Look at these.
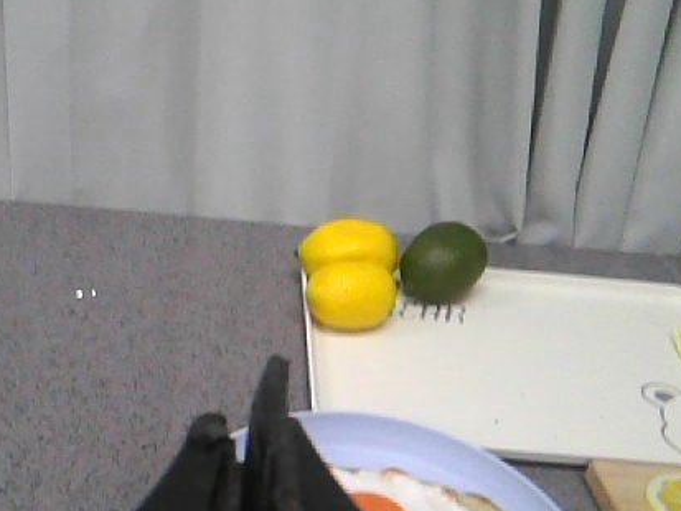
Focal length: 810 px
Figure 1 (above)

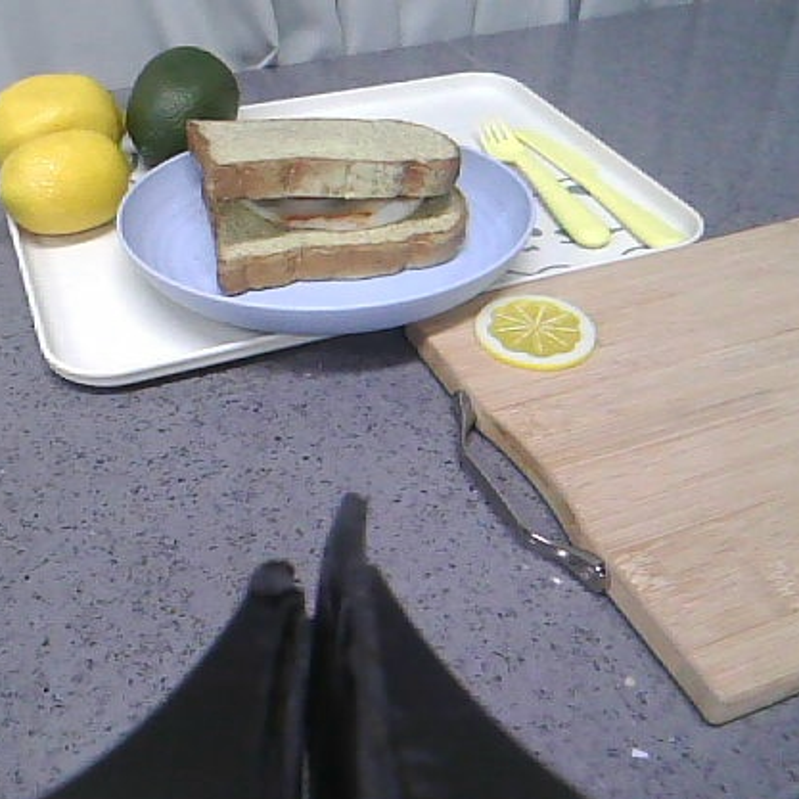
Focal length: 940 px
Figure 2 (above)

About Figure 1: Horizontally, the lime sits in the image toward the right.
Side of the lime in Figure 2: left.
